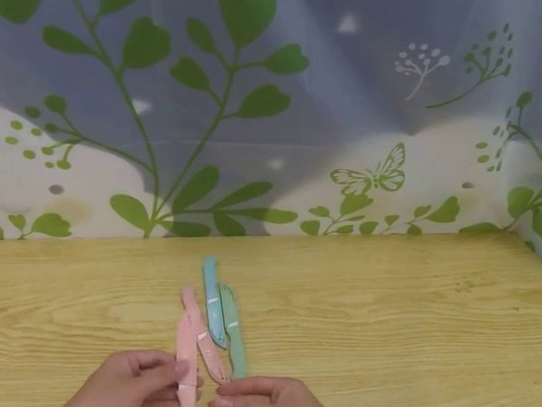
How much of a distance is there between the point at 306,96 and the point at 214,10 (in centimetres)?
14.7

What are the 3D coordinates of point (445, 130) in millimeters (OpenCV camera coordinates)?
(234, -109, 648)

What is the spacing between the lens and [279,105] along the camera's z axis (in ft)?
1.77

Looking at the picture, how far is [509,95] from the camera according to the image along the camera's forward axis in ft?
1.97

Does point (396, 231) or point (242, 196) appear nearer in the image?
point (242, 196)

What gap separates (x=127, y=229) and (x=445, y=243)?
1.704 feet

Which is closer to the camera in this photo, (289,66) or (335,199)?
(289,66)

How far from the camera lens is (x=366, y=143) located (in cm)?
61.9

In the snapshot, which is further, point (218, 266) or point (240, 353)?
point (218, 266)

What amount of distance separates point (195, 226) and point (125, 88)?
0.880 ft

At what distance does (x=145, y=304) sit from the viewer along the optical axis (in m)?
0.60

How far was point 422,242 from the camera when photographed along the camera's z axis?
782mm

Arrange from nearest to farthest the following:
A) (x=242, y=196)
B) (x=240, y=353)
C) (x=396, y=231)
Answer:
(x=240, y=353) → (x=242, y=196) → (x=396, y=231)

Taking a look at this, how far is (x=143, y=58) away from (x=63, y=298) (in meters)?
0.36

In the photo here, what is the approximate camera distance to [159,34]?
47.1 cm

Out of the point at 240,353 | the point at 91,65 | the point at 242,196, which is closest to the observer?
the point at 91,65

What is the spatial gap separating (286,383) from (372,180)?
1.112ft

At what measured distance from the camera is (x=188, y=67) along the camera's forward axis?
0.50 metres

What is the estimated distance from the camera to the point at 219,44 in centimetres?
48.0

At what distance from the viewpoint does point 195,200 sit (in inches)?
25.64

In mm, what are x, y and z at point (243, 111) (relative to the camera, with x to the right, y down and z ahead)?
(-34, -120, 545)

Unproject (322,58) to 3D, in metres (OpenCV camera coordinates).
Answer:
(0.055, -0.175, 0.517)

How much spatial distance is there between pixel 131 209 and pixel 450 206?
0.49 metres
